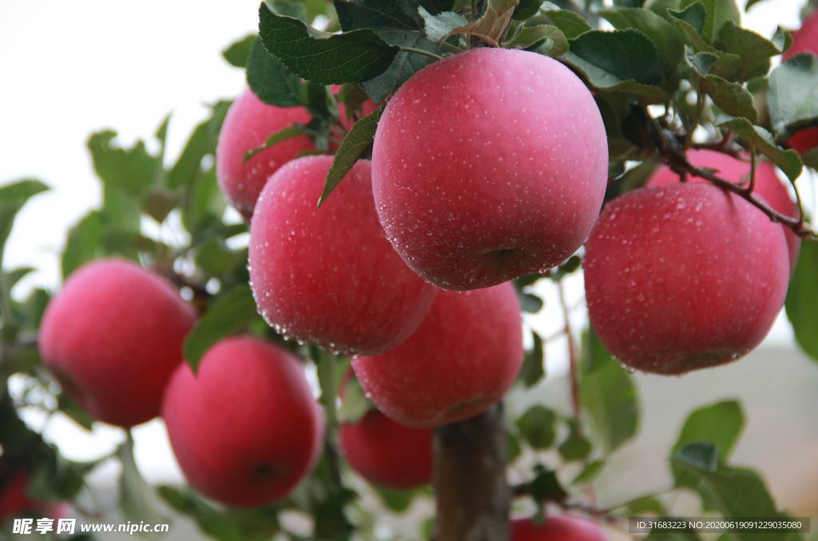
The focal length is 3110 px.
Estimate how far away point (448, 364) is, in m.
1.363
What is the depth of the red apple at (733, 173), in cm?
142.0
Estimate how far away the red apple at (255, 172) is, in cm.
138.3
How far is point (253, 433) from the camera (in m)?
1.528
